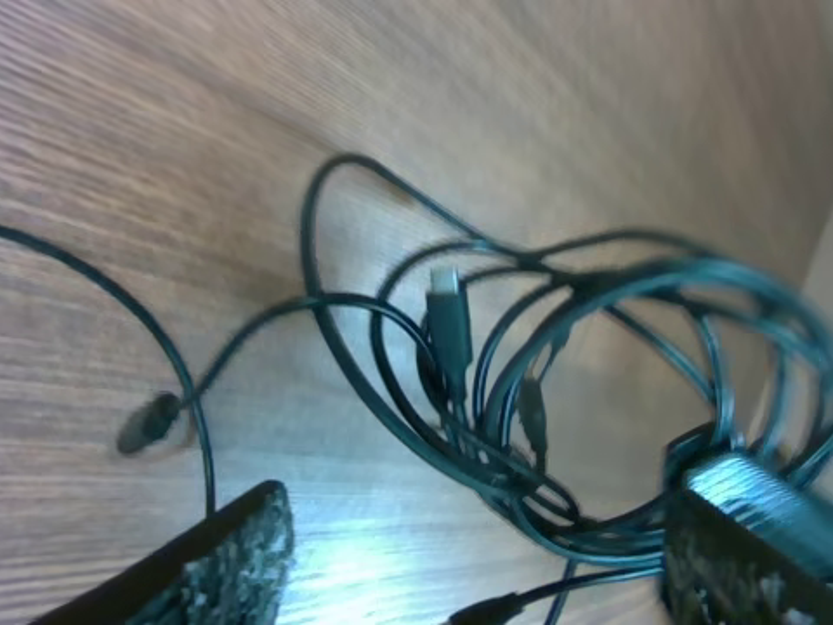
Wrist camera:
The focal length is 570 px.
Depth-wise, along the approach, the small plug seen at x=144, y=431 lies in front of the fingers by 99 mm.
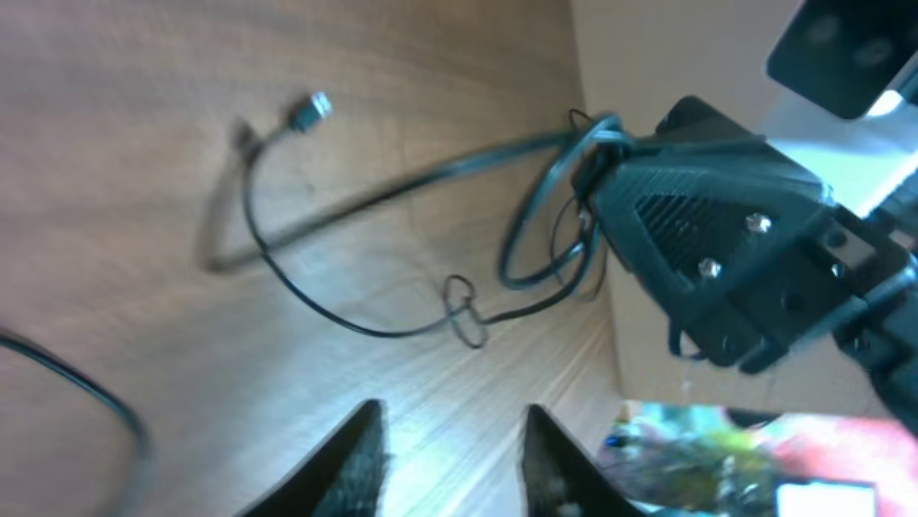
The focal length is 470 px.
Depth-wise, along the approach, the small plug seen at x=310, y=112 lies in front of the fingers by 241 mm.
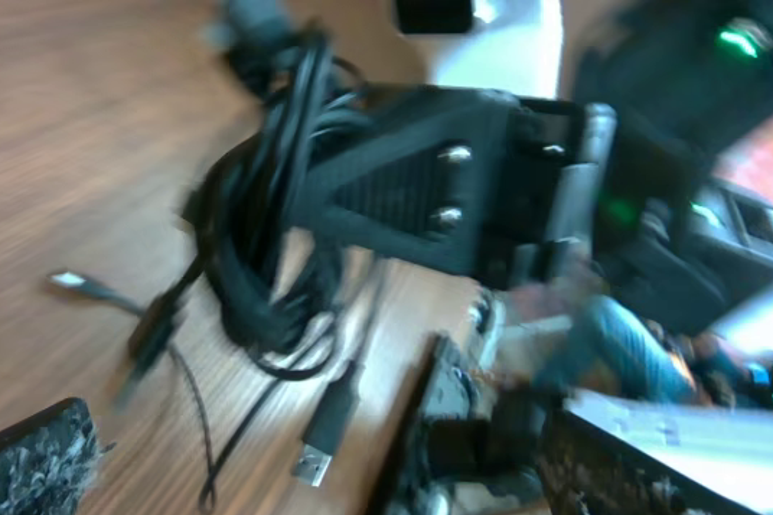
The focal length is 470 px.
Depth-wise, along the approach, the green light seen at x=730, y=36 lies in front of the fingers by 116 mm.
